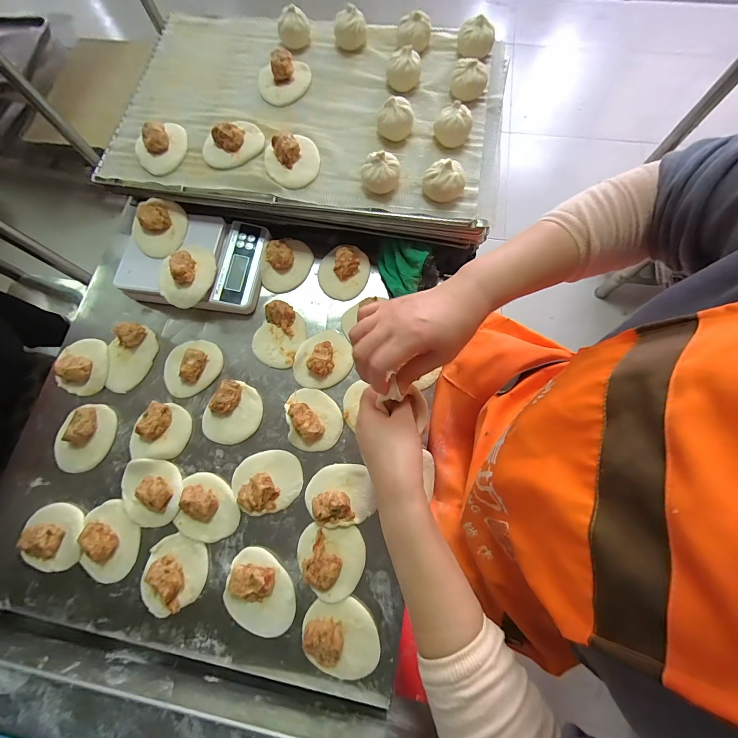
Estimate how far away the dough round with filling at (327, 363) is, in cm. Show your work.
Edges: (293, 364), (353, 364)
Actual size: about 9.1 cm
Apparent size = 353 - 293 = 60 px
Focal length: about 330 px
Depth = focal length * actual size / apparent size = 330 * 9.1 / 60 = 50.0 cm
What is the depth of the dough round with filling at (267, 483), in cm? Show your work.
Edges: (230, 483), (303, 483)
Actual size: about 10.0 cm
Apparent size = 303 - 230 = 73 px
Depth = focal length * actual size / apparent size = 330 * 10.0 / 73 = 45.2 cm
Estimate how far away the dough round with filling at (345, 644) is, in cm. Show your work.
Edges: (350, 596), (350, 681)
Actual size: about 10.3 cm
Apparent size = 681 - 596 = 85 px
Depth = focal length * actual size / apparent size = 330 * 10.3 / 85 = 40.0 cm
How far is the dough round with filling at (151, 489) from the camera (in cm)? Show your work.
Edges: (151, 459), (151, 528)
Actual size: about 9.5 cm
Apparent size = 528 - 459 = 69 px
Depth = focal length * actual size / apparent size = 330 * 9.5 / 69 = 45.4 cm
